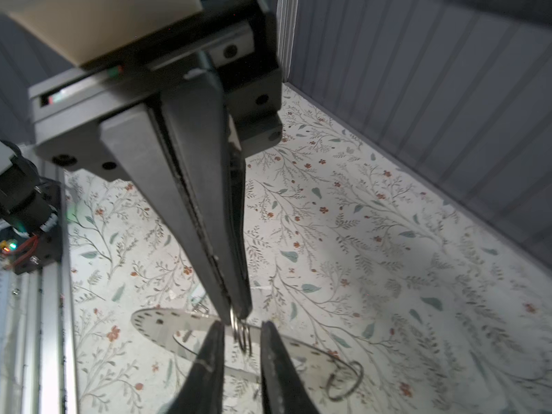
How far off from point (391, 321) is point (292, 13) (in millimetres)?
809

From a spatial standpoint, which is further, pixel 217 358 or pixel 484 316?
pixel 484 316

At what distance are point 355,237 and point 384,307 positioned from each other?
0.387 feet

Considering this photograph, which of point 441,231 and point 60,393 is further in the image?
point 441,231

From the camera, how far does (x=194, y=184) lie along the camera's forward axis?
77 millimetres

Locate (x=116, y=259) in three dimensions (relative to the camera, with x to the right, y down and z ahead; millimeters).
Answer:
(-284, 88, 380)

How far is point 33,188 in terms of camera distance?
0.342m

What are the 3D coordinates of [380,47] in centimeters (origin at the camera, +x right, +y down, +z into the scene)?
(23.7, -34.8, 57.0)

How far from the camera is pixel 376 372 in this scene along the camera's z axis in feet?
1.103

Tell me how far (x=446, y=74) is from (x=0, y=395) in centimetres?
85.6

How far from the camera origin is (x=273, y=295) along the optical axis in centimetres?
37.8

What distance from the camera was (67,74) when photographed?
78mm

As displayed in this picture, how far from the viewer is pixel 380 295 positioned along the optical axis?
40.0 cm

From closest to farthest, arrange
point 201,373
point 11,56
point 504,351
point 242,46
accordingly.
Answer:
point 201,373
point 242,46
point 504,351
point 11,56

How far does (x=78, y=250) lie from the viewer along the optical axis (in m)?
0.380

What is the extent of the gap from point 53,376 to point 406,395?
46.2 cm

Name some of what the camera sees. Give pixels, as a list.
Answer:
- keyring [154,324]
- small wire ring [242,333]

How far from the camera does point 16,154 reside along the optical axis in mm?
303
